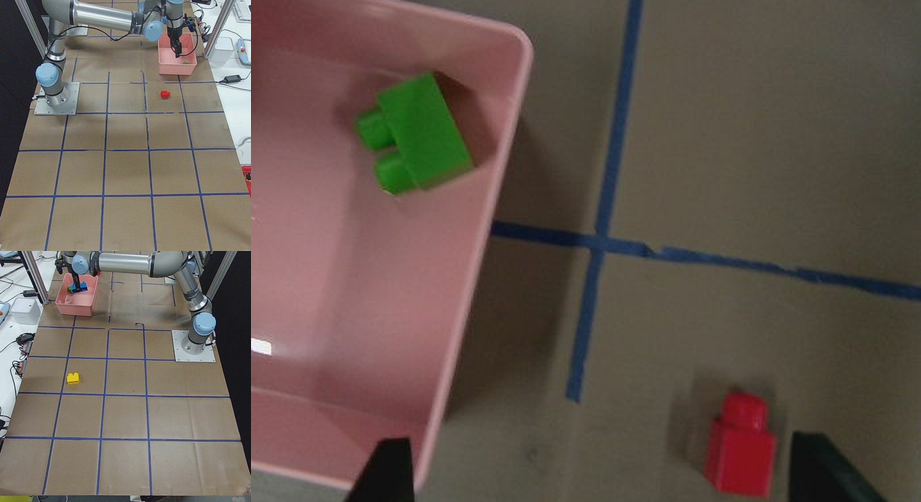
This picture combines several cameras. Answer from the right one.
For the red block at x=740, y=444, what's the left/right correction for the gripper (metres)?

right 0.102 metres

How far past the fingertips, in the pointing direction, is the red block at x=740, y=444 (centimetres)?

20.7 centimetres

